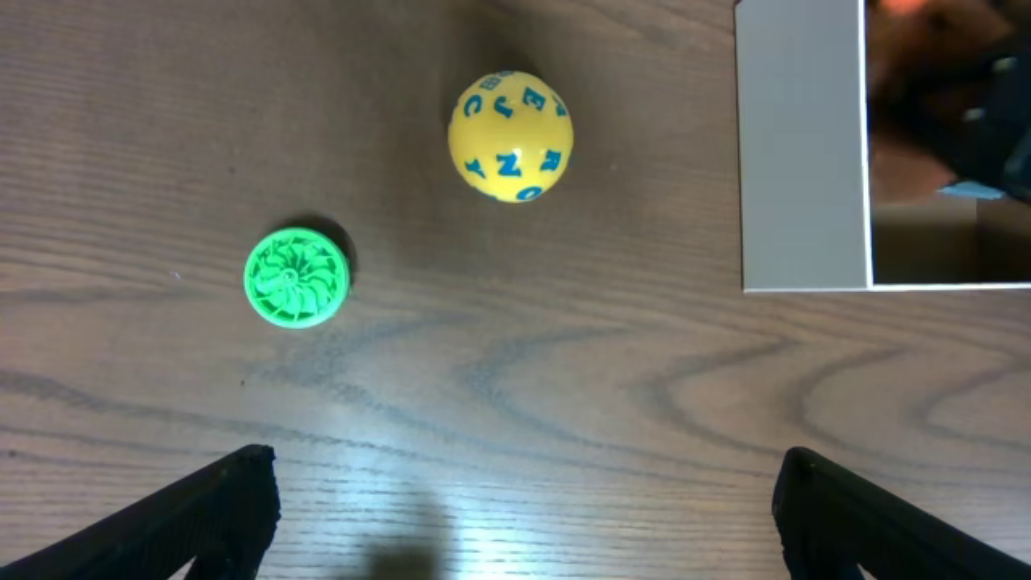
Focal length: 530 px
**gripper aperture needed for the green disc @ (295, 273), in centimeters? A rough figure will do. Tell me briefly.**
The breadth of the green disc @ (295, 273) is about 5 centimeters.

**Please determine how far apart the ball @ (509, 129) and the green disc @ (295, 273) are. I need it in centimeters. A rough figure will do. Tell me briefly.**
The distance of the ball @ (509, 129) from the green disc @ (295, 273) is about 13 centimeters.

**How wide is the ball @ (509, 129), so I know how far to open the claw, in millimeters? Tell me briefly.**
The width across the ball @ (509, 129) works out to 62 millimeters.

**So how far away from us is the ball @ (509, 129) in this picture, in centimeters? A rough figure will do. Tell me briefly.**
The camera is separated from the ball @ (509, 129) by 25 centimeters.

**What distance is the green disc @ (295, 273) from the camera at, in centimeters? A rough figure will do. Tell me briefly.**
The distance between the lens and the green disc @ (295, 273) is 27 centimeters.

